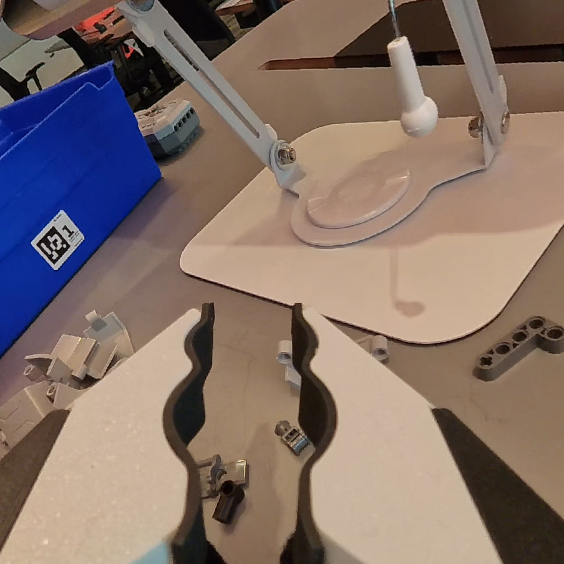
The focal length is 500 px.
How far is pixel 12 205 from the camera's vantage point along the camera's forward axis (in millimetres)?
365

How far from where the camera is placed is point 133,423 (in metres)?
0.085

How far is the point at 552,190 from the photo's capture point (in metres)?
0.254

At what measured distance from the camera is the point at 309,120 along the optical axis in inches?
17.54

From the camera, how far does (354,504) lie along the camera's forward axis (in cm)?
7.2

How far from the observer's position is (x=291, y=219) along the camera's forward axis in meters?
0.325

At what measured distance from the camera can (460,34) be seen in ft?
0.733

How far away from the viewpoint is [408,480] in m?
0.077

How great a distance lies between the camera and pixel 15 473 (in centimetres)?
7.3
